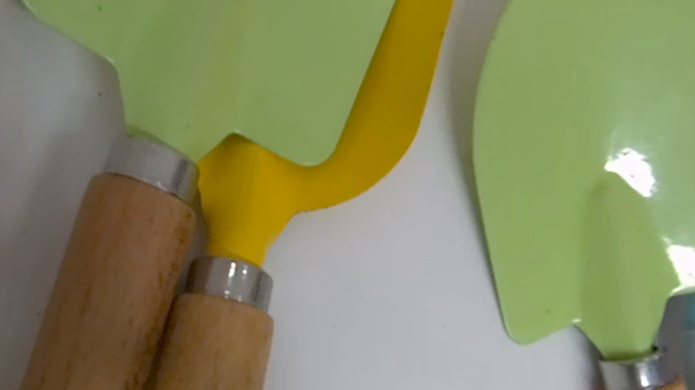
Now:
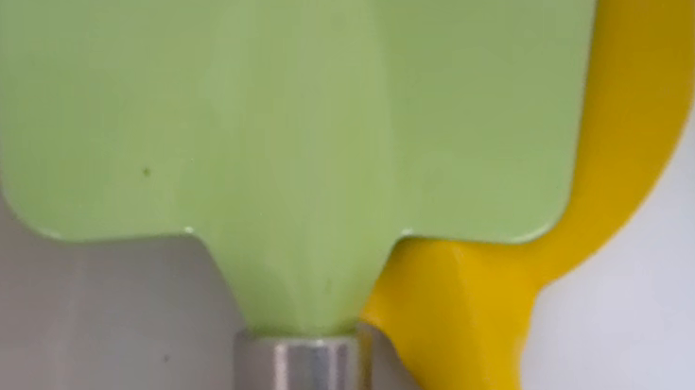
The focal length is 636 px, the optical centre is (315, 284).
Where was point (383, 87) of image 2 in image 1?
[273, 42]
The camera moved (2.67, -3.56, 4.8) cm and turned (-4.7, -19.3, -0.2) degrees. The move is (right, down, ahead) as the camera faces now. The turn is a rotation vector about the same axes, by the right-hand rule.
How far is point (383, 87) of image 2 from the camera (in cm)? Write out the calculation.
Match in image 1: (273, 42)
Lens distortion: small, but non-square pixels can throw off triangulation
Depth ~ 7.5 cm
